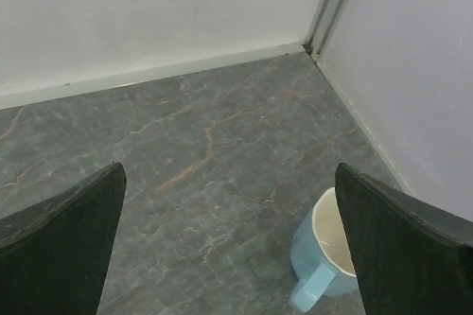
[request] The blue cup at column 322, row 261: still ahead of the fingertips after they advance 5 cm in the direction they face?
[reply] nope
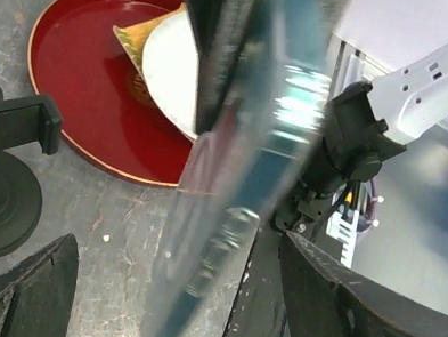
[request] The red plate at column 79, row 63: still ahead of the fingertips after they advance 27 cm in the direction they face?
[reply] yep
